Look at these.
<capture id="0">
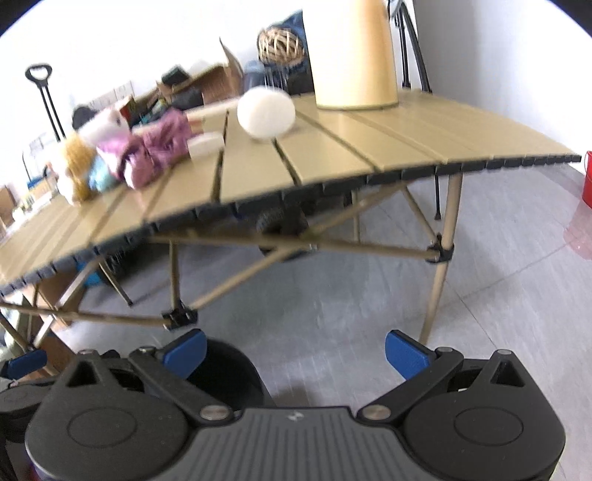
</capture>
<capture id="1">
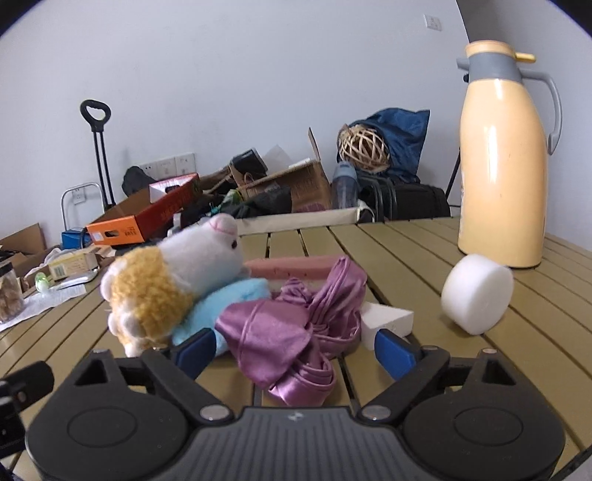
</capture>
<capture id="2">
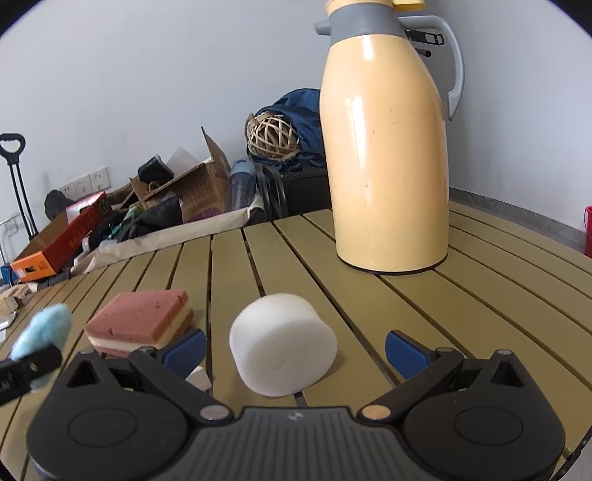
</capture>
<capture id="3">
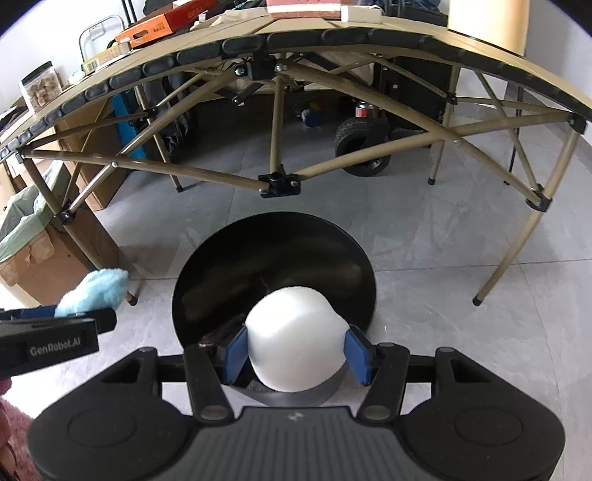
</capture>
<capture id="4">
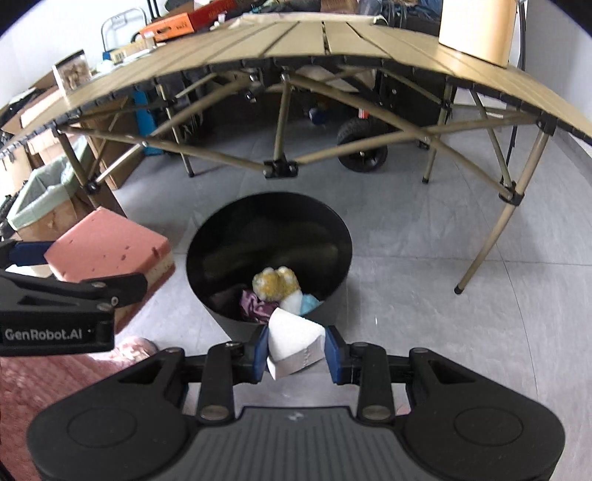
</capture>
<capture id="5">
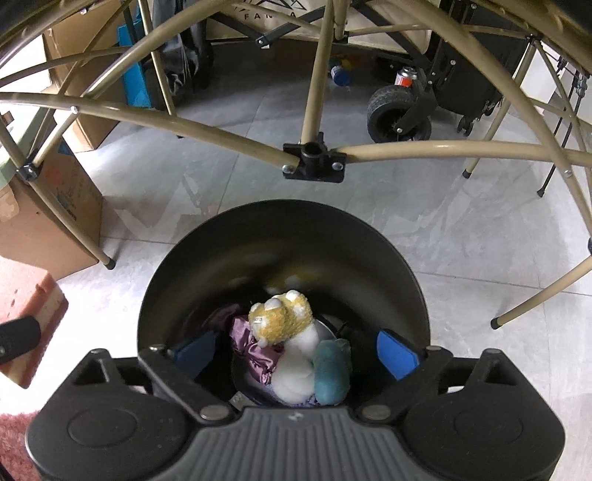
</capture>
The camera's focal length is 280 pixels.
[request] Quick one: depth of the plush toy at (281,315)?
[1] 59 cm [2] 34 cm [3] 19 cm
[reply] [2]
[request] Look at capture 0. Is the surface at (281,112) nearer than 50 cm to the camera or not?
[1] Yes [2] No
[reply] [1]
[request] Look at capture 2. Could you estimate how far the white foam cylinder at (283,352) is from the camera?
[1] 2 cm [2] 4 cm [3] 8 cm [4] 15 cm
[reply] [4]
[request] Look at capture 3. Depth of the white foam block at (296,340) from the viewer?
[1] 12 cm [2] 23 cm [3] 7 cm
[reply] [1]
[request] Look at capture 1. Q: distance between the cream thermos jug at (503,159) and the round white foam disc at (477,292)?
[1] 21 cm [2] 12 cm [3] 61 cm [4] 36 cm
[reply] [1]
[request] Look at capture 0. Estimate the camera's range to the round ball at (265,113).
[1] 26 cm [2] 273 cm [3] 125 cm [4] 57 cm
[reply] [1]
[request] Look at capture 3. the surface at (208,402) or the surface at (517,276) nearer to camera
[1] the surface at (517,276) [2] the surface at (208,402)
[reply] [2]
